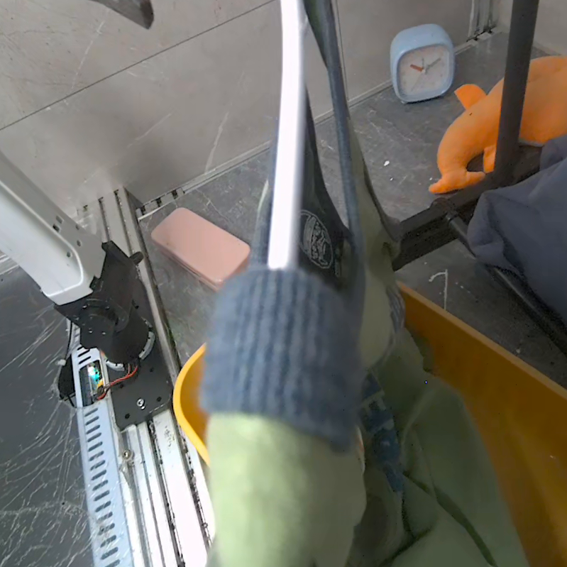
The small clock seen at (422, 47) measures 9.7 cm across.
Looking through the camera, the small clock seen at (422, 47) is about 71.2 cm away.
